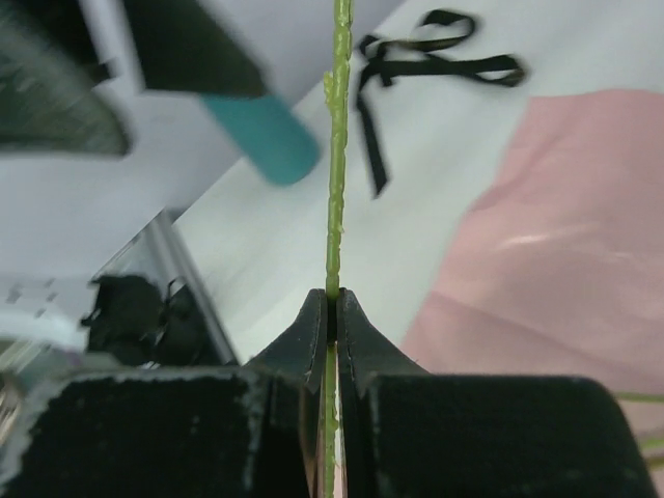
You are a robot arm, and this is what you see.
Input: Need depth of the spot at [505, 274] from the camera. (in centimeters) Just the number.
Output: 38.0
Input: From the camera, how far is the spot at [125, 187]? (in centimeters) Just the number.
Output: 68.0
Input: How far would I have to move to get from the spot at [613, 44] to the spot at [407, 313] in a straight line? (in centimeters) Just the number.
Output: 38.3
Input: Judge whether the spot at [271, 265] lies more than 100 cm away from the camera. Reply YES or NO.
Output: NO
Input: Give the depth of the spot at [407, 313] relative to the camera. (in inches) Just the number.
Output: 16.3
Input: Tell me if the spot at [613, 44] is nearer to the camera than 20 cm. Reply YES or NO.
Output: NO
